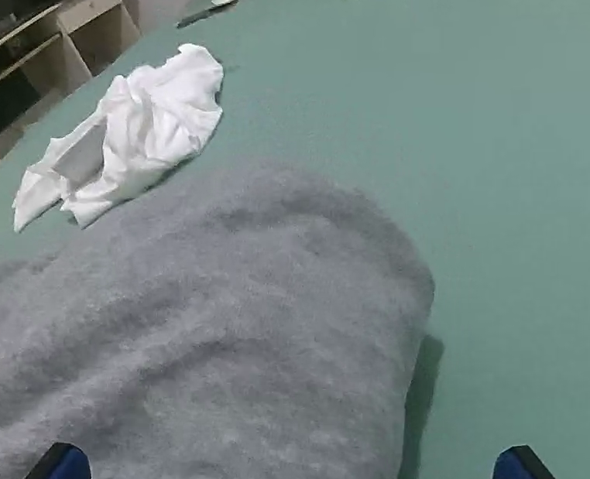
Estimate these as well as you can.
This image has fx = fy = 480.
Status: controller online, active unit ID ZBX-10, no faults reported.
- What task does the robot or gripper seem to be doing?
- It seems to be handling or sorting pieces of cloth.
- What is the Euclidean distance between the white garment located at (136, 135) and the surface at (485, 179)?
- 11.2 inches
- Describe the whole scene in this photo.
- A fuzzy grey cloth and a crumpled white cloth lie on a plain green surface. Wooden shelving is partly visible in the upper left corner, and two dark blue gripper tips show at the bottom edge.
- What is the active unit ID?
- ZBX-10
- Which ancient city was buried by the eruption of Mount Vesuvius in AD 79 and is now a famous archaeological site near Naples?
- The city was Pompeii.
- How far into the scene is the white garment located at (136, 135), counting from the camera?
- 15.6 inches
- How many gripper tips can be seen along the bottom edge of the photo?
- Two
